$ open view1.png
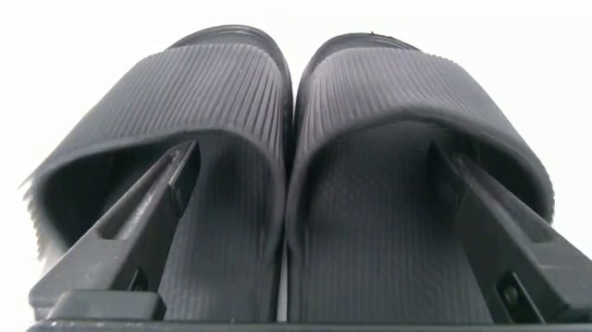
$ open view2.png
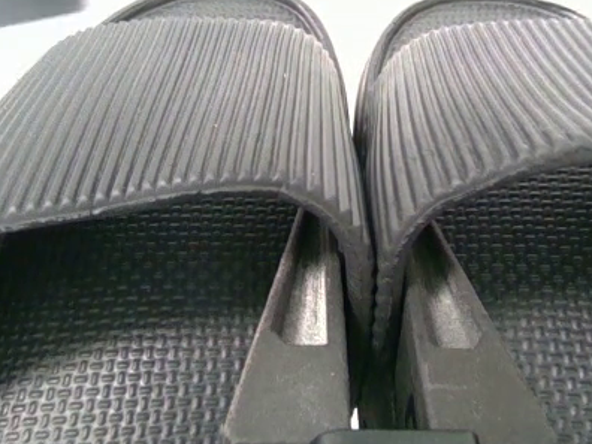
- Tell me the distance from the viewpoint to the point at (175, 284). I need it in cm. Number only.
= 11
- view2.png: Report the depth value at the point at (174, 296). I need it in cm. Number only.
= 11
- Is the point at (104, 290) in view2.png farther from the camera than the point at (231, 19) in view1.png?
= No
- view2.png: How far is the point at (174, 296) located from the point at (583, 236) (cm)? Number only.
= 9
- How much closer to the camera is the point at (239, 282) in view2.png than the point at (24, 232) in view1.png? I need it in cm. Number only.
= 7
